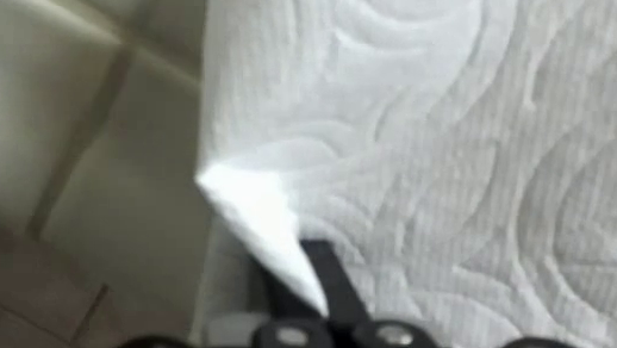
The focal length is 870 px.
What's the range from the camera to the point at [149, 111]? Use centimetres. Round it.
16 centimetres
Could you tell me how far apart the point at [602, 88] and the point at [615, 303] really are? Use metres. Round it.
0.04 metres
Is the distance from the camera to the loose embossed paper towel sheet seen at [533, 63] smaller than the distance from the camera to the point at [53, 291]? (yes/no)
Yes
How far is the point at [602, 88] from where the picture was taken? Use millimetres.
157 millimetres
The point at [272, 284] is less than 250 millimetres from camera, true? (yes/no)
Yes
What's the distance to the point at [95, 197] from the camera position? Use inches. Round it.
7 inches
